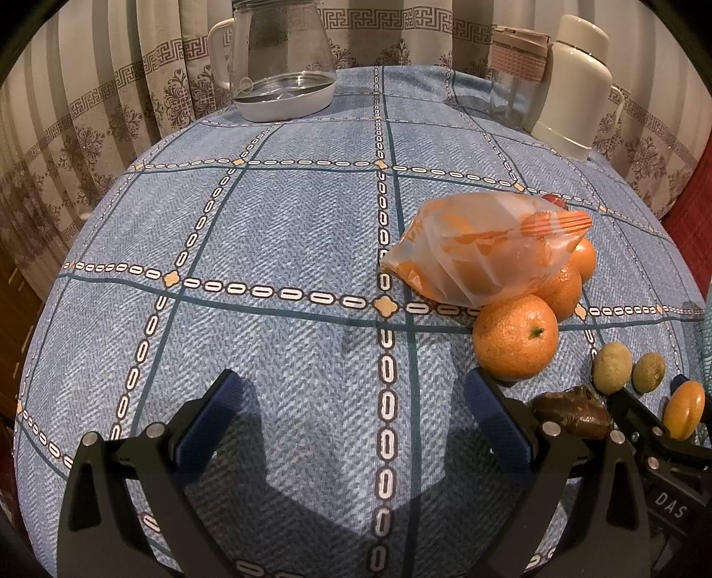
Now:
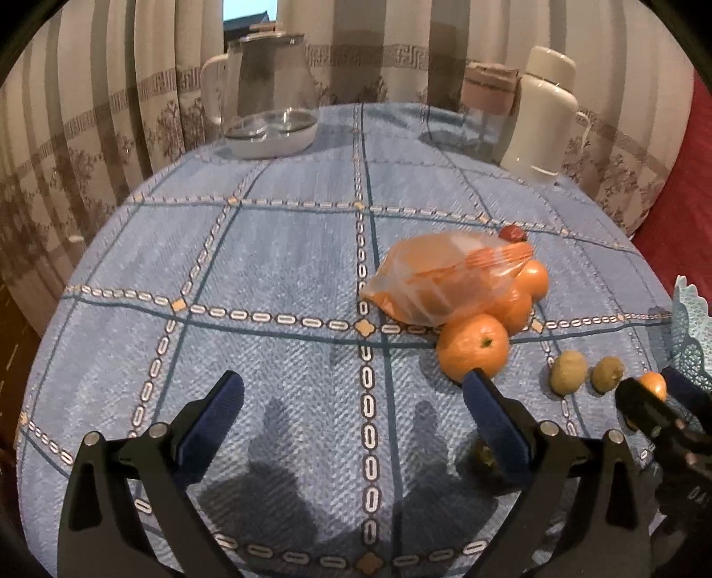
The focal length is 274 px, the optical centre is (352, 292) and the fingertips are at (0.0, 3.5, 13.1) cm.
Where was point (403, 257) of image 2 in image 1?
[439, 216]
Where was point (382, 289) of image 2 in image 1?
[409, 258]
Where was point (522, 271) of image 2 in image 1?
[577, 247]
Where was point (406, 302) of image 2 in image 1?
[440, 275]
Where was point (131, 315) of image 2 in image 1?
[121, 291]
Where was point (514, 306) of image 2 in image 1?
[565, 287]
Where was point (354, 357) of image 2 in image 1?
[372, 343]
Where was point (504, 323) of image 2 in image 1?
[553, 307]
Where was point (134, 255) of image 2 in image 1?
[130, 225]
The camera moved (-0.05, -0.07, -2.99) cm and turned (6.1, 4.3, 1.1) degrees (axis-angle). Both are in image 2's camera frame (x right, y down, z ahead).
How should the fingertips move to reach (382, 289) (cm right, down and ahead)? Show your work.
In image 1: (409, 258)
Lens distortion: small
With the camera's turn undone = (409, 258) rotated by (-6.1, -4.3, -1.1) degrees = (387, 287)
Disparity in x = 387 − 382 = 5 px, too small to triangulate
Depth ≈ 15.9 cm
Right of the camera = (x − centre x) × depth / focal length = (382 − 352) × 15.9 / 274 = 1.7 cm
Down from the camera = (y − centre y) × depth / focal length = (289 − 292) × 15.9 / 274 = -0.2 cm
Offset = (right, down, depth) − fingertips = (1.7, -0.2, 15.9) − (0.0, 3.5, 13.1) = (1.7, -3.7, 2.8) cm
Between the fingers? no
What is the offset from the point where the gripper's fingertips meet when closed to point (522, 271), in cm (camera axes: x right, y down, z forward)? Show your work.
In image 1: (577, 247)
Lens distortion: too large to triangulate
Depth ≈ 15.9 cm
Right of the camera ≈ 11.5 cm
Down from the camera ≈ -1.4 cm
Offset = (right, down, depth) − fingertips = (11.5, -1.4, 15.9) − (0.0, 3.5, 13.1) = (11.5, -4.9, 2.8) cm
Between the fingers? no
